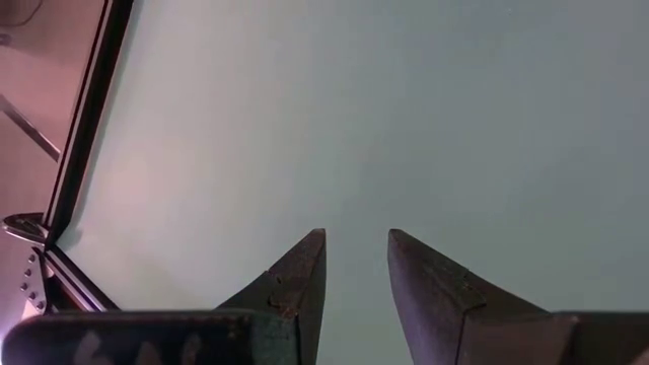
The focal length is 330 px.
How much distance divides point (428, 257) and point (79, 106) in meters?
0.426

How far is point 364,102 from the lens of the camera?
0.236 m

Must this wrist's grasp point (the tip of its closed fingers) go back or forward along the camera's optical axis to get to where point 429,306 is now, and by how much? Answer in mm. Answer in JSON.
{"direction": "back", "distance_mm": 38}

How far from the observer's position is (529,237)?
0.637 ft

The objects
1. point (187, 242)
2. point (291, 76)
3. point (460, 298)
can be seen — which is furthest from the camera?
point (187, 242)

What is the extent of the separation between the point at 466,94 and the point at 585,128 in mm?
67

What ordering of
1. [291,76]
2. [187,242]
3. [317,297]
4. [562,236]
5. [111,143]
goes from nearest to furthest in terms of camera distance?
[317,297]
[562,236]
[291,76]
[187,242]
[111,143]

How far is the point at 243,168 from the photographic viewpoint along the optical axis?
282 millimetres

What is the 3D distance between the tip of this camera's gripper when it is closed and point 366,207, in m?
0.129

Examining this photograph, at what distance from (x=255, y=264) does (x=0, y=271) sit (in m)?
0.397

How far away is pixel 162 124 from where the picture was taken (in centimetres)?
32.4

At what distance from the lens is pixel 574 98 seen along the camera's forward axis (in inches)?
7.22

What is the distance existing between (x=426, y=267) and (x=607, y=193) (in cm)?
16.7

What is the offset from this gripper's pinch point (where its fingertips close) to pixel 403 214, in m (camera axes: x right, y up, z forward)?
(0.042, -0.001, 0.116)

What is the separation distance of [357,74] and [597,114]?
0.146 metres

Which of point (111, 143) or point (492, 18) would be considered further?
point (111, 143)

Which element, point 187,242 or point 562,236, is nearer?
point 562,236

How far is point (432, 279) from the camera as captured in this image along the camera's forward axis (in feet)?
0.230

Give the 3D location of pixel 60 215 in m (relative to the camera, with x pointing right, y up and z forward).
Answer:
(-0.317, -0.035, 0.385)

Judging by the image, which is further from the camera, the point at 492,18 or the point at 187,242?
the point at 187,242

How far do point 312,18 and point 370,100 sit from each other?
82 millimetres

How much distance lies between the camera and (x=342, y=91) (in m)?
0.243

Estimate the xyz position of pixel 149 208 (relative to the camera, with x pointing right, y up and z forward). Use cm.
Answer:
(-18.3, -2.3, 33.5)

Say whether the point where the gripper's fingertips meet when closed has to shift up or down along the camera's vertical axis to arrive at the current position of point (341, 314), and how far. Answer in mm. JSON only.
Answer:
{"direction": "down", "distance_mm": 78}

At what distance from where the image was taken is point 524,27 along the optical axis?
193 mm

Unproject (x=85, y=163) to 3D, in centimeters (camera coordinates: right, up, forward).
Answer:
(-28.2, 2.6, 37.9)

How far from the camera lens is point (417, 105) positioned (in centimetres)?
22.0
